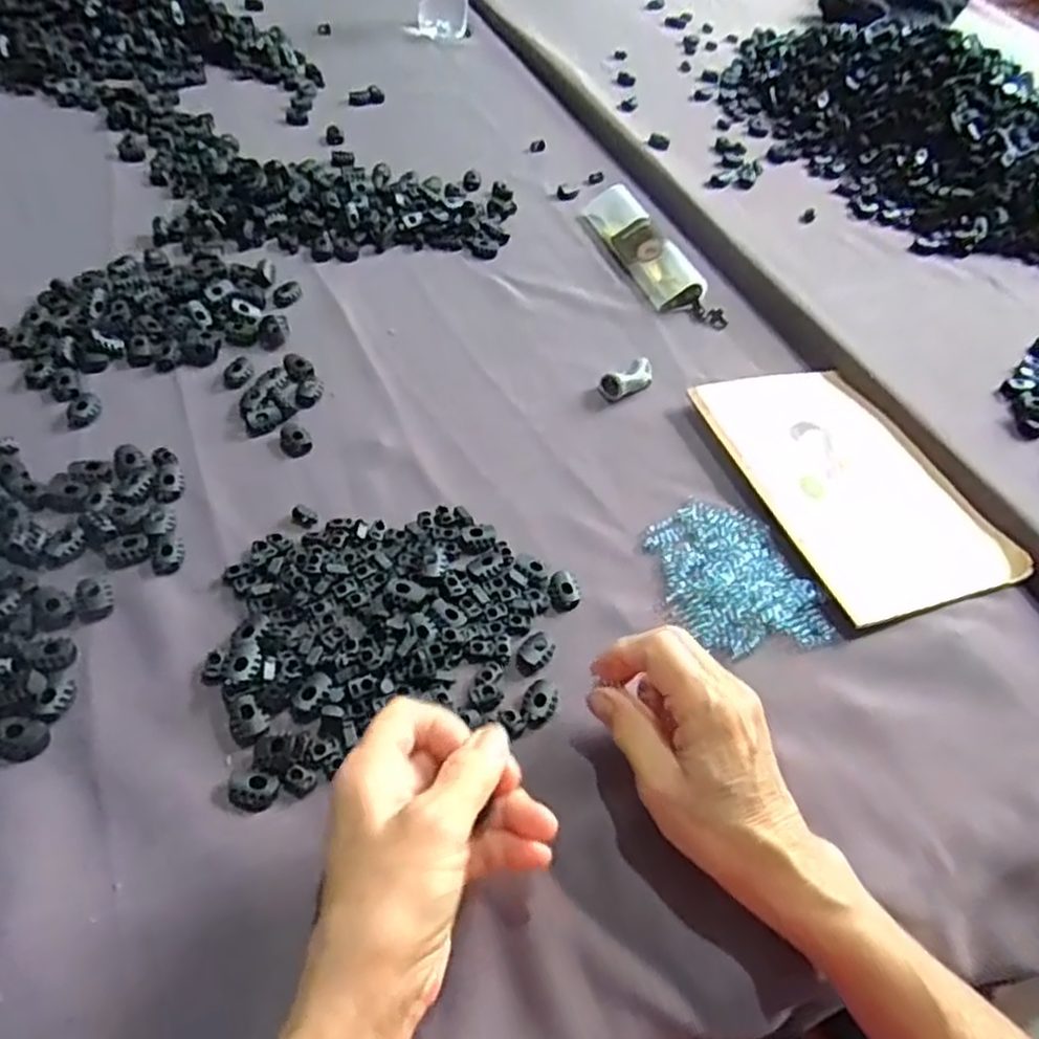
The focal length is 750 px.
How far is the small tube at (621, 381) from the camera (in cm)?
54.4
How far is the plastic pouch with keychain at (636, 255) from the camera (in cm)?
65.6
